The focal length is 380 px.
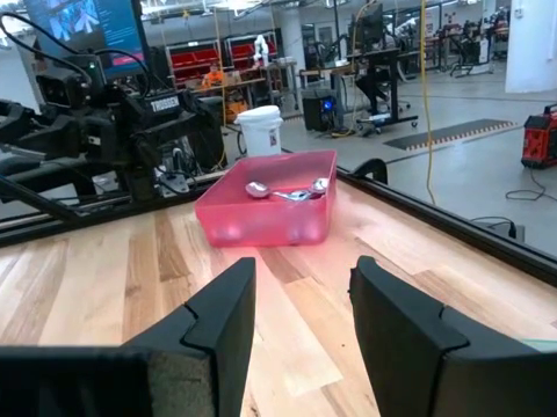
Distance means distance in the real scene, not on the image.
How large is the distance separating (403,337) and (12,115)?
0.580 metres

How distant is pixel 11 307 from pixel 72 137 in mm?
233

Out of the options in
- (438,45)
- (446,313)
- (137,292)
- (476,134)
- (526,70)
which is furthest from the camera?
(438,45)

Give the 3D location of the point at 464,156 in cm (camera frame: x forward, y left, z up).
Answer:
(314.7, -153.8, 42.7)

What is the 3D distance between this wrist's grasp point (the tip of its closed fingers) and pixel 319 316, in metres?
0.247

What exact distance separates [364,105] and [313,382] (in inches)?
183.51

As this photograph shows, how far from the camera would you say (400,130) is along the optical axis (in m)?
4.089

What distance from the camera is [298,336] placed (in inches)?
12.63

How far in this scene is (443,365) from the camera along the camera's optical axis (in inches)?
2.29

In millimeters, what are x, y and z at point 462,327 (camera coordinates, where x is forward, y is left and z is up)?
(66, -32, -21)

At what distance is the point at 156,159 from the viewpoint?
0.640 meters

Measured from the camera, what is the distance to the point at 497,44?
5.007 m

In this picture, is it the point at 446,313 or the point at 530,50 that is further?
the point at 530,50

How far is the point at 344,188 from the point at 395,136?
354.1 centimetres

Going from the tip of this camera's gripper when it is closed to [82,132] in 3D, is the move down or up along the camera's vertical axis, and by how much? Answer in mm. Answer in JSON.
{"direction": "up", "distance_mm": 126}

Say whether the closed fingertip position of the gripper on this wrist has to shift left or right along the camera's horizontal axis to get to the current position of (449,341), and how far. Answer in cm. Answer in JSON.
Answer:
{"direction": "right", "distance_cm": 2.1}

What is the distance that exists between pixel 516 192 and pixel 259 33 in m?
3.310

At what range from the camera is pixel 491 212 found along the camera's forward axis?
7.326 ft

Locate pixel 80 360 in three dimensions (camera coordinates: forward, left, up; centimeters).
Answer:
(3.5, 1.9, -1.4)

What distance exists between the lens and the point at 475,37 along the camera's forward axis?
4.949 metres

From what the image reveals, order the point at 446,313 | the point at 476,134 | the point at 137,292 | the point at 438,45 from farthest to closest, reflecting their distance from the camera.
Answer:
the point at 438,45
the point at 476,134
the point at 137,292
the point at 446,313

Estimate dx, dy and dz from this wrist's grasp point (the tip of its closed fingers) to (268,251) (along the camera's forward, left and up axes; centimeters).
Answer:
(35.3, 2.0, -3.4)

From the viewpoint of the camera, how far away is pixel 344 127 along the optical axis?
14.608 feet

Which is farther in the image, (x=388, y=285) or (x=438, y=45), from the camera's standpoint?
(x=438, y=45)

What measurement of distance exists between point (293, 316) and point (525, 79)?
4.802 metres

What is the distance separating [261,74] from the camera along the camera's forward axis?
175.99 inches
